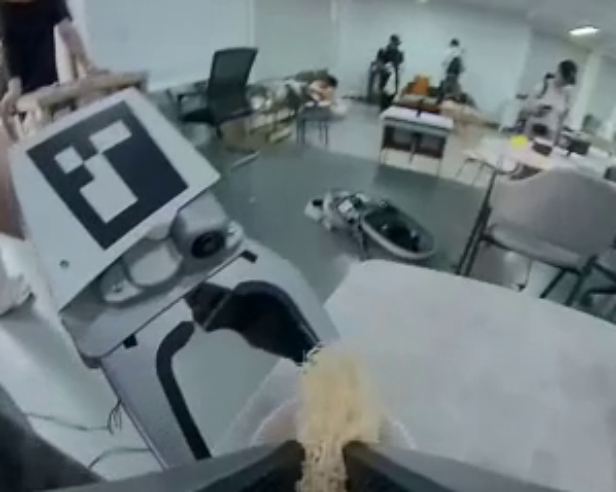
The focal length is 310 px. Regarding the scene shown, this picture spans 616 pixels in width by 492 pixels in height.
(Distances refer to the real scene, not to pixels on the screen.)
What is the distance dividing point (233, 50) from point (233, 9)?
5.235ft

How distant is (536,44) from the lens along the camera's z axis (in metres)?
3.695

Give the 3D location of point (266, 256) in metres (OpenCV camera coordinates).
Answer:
(-0.025, 0.006, 0.191)

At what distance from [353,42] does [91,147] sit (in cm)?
581.3

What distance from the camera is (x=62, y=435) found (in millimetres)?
811

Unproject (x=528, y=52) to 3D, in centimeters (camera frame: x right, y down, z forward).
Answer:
(326.6, -307.1, 381.4)

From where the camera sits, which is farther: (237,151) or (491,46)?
(491,46)

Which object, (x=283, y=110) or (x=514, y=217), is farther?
(x=283, y=110)

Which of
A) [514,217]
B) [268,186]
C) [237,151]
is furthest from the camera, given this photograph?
[237,151]

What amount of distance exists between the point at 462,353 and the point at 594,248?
0.961 m

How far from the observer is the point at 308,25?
173.13 inches

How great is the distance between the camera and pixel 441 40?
14.056 ft

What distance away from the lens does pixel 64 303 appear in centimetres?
9.8

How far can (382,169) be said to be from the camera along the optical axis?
2673 mm

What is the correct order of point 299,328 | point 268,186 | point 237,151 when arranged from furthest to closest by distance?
point 237,151 > point 268,186 > point 299,328

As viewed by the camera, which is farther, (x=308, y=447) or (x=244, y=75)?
(x=244, y=75)

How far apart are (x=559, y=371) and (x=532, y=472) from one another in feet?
0.414

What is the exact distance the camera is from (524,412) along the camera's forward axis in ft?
0.719

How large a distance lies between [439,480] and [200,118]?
2720 millimetres

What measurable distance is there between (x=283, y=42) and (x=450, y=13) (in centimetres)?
259.1

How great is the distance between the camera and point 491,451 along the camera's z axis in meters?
0.193

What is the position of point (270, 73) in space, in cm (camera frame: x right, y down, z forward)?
(-51.4, -235.1, 403.2)

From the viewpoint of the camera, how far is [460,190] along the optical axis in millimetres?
2361
